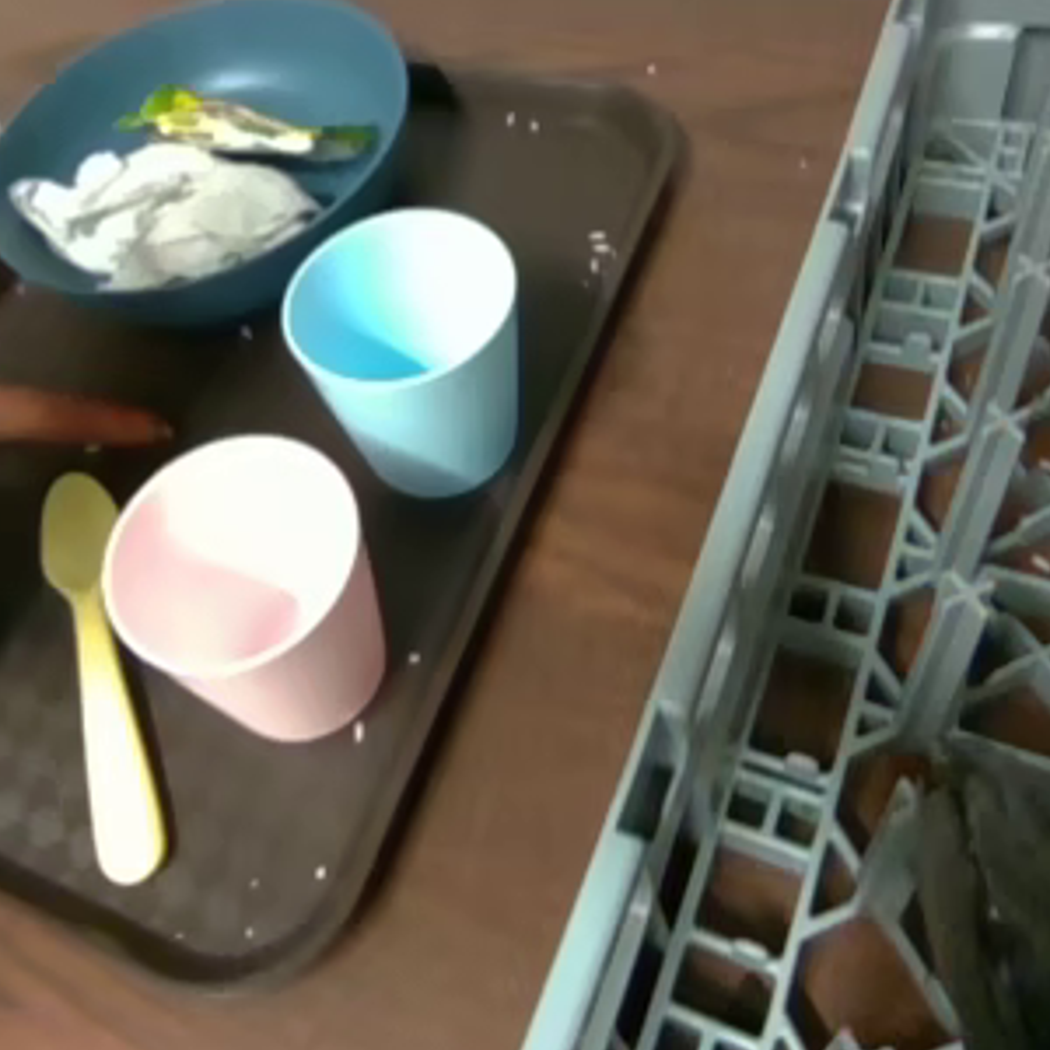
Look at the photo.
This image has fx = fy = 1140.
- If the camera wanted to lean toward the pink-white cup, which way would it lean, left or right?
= left
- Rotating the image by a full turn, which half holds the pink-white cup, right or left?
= left
